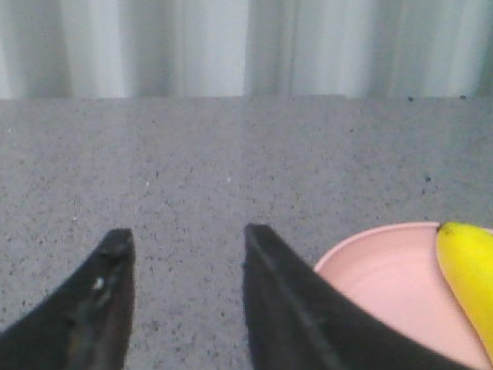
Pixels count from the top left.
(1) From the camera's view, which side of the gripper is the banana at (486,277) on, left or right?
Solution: Right.
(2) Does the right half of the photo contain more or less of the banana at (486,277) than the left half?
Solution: More.
